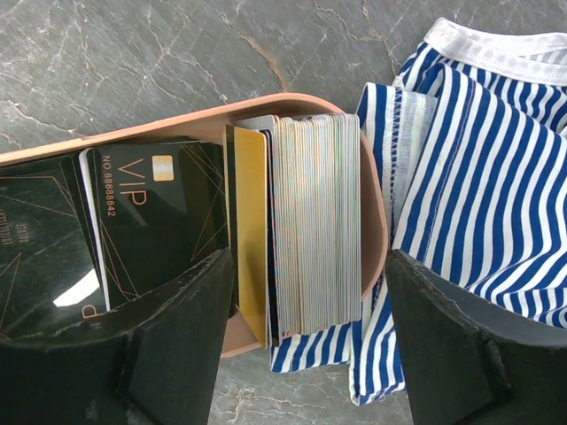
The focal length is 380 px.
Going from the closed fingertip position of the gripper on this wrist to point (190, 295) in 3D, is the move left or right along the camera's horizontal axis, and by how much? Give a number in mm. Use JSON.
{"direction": "left", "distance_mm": 34}

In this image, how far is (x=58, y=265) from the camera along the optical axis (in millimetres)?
171

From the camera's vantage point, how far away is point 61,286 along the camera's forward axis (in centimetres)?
17.2

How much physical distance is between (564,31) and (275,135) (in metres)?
0.21

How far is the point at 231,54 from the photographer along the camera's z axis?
7.32 inches

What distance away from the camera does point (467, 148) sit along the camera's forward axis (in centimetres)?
17.9

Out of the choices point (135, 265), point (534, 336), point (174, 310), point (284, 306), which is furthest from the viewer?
point (135, 265)

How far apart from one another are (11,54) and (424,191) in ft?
0.62

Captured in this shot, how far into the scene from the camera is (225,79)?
0.614ft

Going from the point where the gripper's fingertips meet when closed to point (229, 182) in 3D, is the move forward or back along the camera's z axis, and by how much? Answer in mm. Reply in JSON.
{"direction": "forward", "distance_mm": 19}

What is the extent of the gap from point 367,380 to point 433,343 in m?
0.13

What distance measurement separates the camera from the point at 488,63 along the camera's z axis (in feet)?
0.68

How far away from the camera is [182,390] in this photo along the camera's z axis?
9.5 centimetres

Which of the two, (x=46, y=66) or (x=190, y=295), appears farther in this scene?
(x=46, y=66)

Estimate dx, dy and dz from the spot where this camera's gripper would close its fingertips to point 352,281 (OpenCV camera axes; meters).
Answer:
(0.018, 0.011, 0.005)

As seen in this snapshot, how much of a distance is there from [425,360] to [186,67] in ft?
0.52

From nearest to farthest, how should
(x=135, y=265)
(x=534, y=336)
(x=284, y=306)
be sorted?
(x=534, y=336) < (x=284, y=306) < (x=135, y=265)

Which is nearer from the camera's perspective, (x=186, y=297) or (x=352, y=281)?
(x=186, y=297)

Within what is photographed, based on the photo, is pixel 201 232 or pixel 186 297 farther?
pixel 201 232

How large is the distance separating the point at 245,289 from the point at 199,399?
64 millimetres

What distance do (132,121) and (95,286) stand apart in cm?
7.6

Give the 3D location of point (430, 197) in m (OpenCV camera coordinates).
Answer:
(0.070, -0.007, 0.178)

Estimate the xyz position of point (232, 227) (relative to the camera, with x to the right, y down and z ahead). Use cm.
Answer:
(-2.2, 0.7, 17.2)

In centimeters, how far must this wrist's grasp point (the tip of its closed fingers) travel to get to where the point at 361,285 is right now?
3.7

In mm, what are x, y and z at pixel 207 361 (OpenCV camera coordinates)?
(-23, 45, 117)

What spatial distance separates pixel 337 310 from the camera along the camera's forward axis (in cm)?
15.6

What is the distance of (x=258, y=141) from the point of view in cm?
14.0
